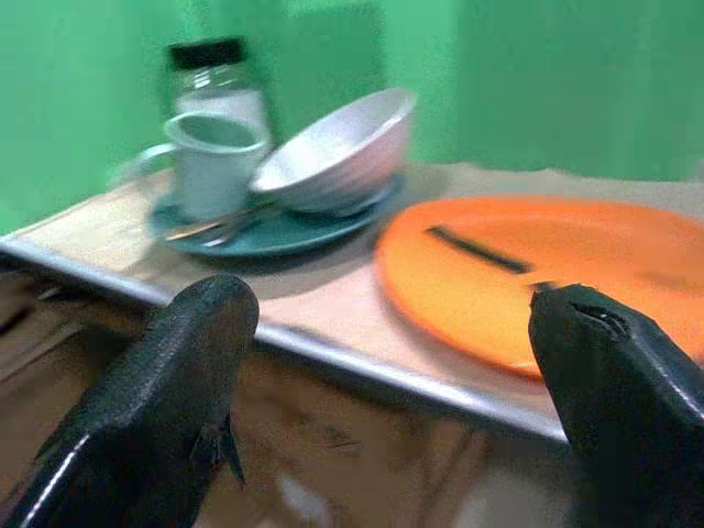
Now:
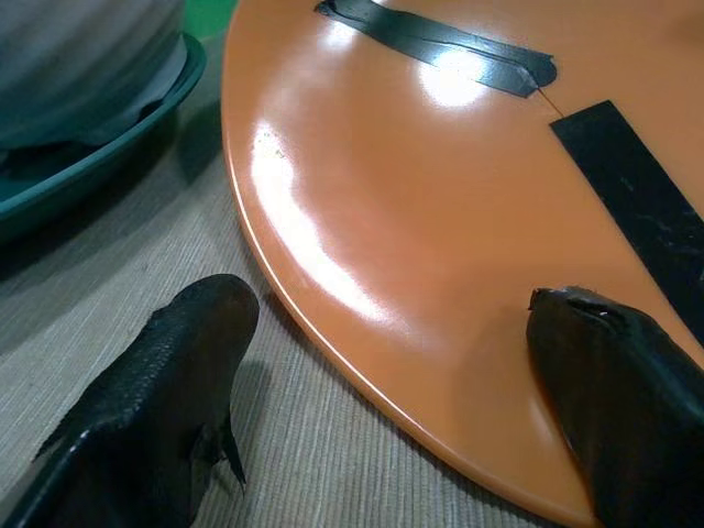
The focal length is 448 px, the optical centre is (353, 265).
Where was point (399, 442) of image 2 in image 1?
[446, 349]
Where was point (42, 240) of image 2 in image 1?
[314, 252]
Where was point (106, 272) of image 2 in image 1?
[342, 271]
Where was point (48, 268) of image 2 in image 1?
[318, 264]
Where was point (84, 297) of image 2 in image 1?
[333, 278]
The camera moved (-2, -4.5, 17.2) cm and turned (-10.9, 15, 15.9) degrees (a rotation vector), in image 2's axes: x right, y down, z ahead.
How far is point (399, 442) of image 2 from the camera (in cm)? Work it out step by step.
Match in image 1: (446, 349)
Lens distortion: small
With the camera's turn undone = (446, 349) rotated by (10.9, -15, -15.9) degrees = (335, 251)
Shift in y = 251 - 442 = -191 px
Pixels from centre = 251 - 265 = -14 px
Depth = (focal length · move down - pixels from centre · move ahead) / shift = (448 · (-4.5) - (-14) · 17.2) / (-191) = (-2016 - (-240.8)) / (-191) = -1775.2 / (-191) = 9.3 cm
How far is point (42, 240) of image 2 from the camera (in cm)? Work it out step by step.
Match in image 1: (314, 252)
Lens distortion: small
With the camera's turn undone = (314, 252) rotated by (10.9, -15, -15.9) degrees = (174, 192)
Shift in x = 174 - 42 = 132 px
Pixels from centre = 174 - 353 = -179 px
Depth = (focal length · move right - pixels from centre · move ahead) / shift = (448 · (-2) - (-179) · 17.2) / 132 = (-896 - (-3078.8)) / 132 = 2182.8 / 132 = 16.5 cm
